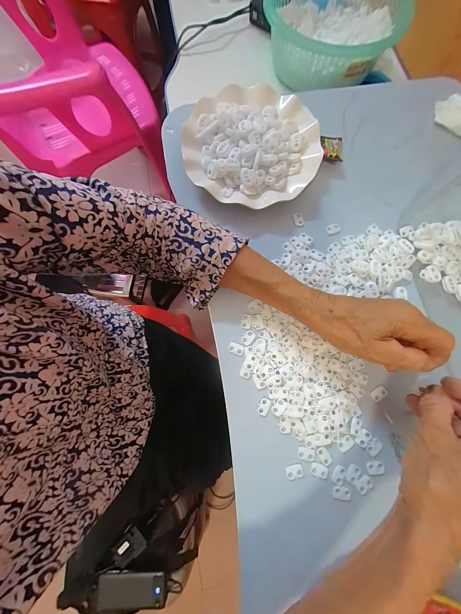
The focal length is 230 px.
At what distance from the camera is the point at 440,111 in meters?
0.347

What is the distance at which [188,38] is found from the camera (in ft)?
1.570

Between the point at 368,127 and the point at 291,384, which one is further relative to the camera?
the point at 368,127

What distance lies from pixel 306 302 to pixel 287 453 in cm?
16.8

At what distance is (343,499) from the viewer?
237 millimetres

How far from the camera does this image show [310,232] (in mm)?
305

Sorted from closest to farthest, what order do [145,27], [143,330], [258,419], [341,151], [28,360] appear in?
[28,360], [258,419], [341,151], [143,330], [145,27]

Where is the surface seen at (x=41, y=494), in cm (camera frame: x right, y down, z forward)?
(-18.1, 18.0, 21.6)

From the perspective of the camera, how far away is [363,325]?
0.652 feet

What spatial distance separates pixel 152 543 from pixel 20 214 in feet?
2.420

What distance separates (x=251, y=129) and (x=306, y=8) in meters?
0.392

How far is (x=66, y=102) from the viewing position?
58.4cm

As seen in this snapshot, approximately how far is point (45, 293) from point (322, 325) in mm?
258

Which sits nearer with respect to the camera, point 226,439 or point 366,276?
point 366,276

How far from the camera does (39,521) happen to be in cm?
20.4

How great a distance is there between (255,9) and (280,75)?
19.3cm

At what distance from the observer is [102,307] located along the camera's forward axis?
0.375 metres

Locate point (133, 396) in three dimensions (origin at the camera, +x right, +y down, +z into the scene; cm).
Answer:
(-14.8, 13.7, 34.4)

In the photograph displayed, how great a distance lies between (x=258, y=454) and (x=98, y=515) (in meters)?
0.171

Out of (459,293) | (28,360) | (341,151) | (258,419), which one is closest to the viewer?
(28,360)

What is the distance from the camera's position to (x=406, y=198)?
0.320 m

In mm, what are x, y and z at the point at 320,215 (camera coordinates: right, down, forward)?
(125, -127, 312)

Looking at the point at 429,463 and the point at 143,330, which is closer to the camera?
the point at 429,463
